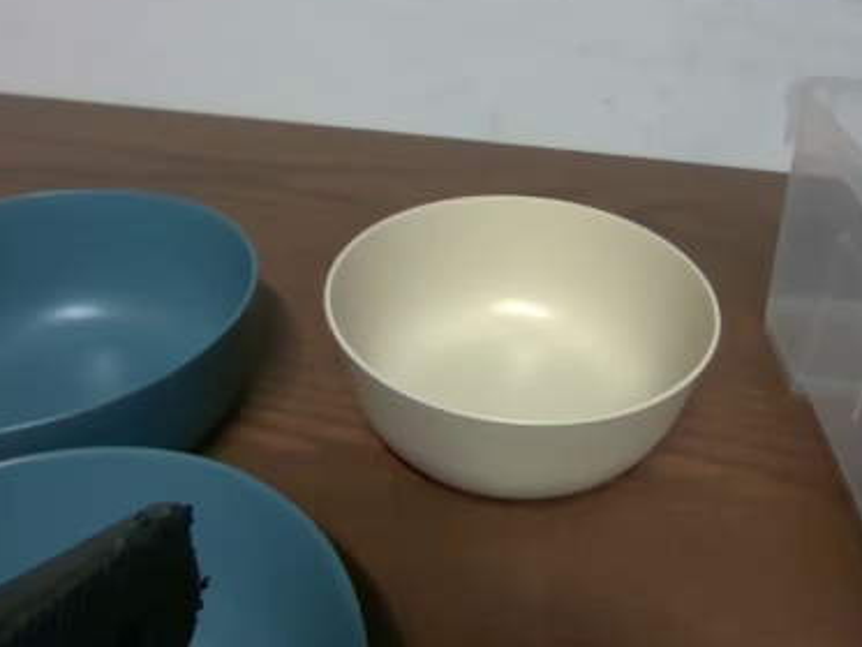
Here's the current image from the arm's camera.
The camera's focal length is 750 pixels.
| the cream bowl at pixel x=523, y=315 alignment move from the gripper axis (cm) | left by 0.9, down by 11.9 |
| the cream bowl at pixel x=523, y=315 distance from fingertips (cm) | 29.4 |
